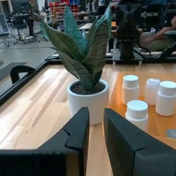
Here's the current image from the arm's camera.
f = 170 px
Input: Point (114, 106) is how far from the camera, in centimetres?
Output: about 42.1cm
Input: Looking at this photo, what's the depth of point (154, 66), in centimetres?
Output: about 65.6cm
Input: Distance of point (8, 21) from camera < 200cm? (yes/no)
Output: no
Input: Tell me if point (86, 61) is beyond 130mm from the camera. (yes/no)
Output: yes
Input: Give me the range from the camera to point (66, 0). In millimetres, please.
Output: about 4429mm
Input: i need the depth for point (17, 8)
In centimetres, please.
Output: about 419.1cm
